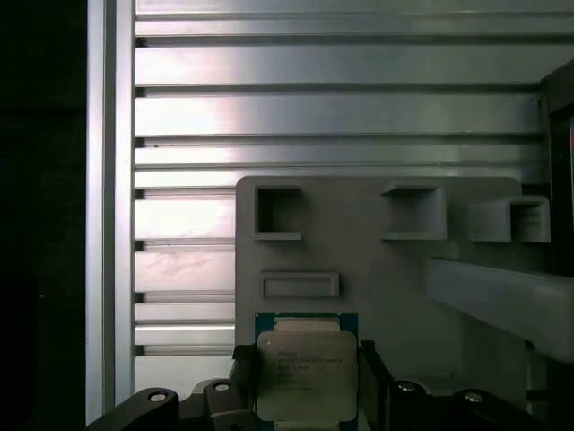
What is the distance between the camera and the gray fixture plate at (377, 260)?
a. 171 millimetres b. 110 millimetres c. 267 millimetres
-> c
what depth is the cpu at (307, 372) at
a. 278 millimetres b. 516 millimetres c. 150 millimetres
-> c
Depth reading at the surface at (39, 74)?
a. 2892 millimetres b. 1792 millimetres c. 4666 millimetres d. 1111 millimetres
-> d
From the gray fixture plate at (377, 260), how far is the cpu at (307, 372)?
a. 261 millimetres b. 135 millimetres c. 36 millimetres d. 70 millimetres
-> b
